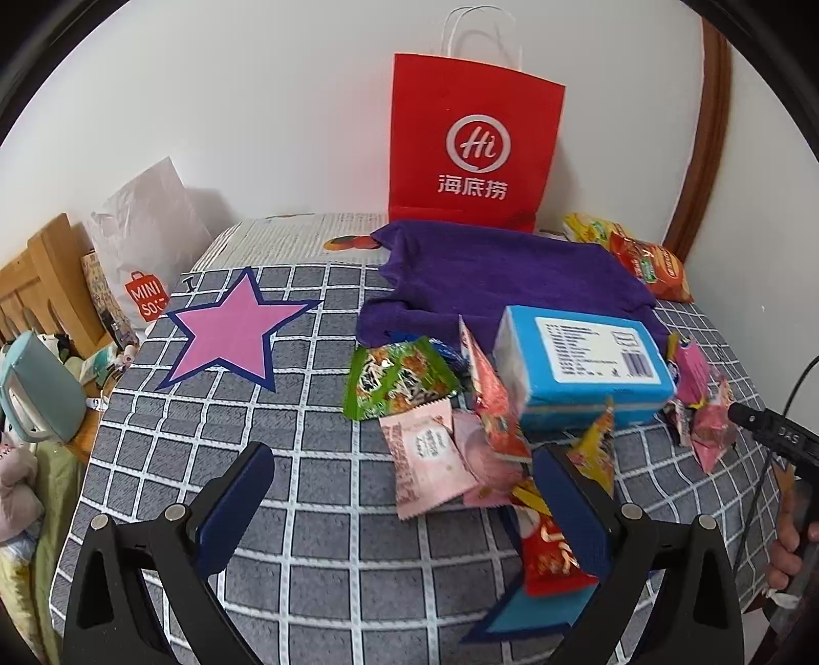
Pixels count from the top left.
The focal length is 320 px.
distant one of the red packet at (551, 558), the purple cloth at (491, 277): The purple cloth.
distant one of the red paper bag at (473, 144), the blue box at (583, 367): The red paper bag.
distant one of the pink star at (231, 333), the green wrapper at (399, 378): The pink star.
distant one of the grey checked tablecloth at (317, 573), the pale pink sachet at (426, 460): The pale pink sachet.
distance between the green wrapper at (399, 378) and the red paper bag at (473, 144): 320 millimetres.
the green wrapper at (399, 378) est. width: 49 millimetres.
